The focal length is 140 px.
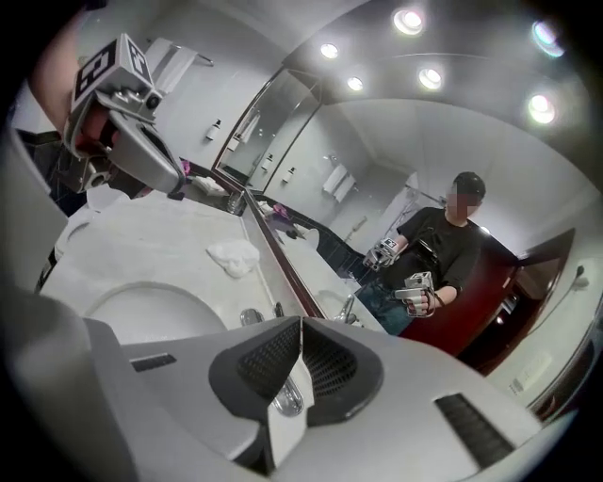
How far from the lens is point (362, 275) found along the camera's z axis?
2.307 metres

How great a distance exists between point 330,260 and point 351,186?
3.467 ft

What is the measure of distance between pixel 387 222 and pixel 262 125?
6.542 feet

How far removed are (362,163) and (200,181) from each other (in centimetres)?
181.6

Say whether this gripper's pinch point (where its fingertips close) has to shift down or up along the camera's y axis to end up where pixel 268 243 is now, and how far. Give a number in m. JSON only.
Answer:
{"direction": "up", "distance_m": 0.053}

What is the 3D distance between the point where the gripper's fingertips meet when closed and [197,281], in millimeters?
350

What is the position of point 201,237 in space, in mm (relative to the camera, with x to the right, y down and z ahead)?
(-376, -21, 462)

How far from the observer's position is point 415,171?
135.4cm

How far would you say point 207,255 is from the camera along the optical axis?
41.8cm

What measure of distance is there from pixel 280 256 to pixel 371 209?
1633mm

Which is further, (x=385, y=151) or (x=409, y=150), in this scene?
(x=385, y=151)

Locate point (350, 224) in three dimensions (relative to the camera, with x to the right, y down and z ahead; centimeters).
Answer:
(64.3, -25.6, 185.6)

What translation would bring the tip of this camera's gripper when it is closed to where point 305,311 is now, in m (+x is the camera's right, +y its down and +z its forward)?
(0.015, 0.114, 0.223)

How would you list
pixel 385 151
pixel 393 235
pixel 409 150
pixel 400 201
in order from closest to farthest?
pixel 409 150, pixel 385 151, pixel 400 201, pixel 393 235

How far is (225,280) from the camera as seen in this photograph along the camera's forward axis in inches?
15.27

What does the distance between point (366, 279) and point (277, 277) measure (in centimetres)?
220.5

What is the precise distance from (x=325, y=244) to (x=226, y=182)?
1.543 m

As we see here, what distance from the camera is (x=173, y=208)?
0.476 meters

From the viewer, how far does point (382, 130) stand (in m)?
1.144

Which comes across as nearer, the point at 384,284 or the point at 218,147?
the point at 384,284

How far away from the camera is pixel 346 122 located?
1.239 m

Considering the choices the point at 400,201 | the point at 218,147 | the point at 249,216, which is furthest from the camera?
the point at 400,201

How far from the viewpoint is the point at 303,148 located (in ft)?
4.094

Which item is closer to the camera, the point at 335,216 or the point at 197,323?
the point at 197,323

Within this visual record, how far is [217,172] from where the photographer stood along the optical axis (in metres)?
0.949

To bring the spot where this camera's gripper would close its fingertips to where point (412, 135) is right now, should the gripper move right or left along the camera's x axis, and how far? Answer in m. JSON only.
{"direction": "right", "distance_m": 1.009}

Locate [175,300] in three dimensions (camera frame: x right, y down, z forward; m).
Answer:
(-0.288, 0.130, 0.246)
